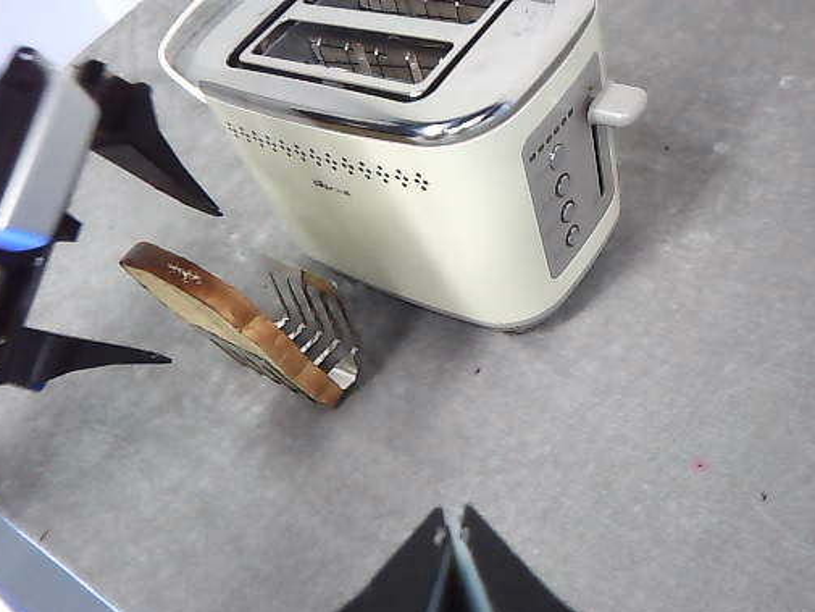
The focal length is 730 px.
<question>Exercise: find the lateral displacement from the fingertips to the toaster. (in inches) Leave out the unit. Positive means right.</question>
<answer>-0.6</answer>
<question>distance from camera to the toaster (inches)? Leave out the unit.</question>
<answer>14.5</answer>
<question>As viewed from the wrist camera, by how much is the toaster above or below the gripper's line (inches)? Leave out the unit. Count down as positive.</question>
<answer>-2.1</answer>
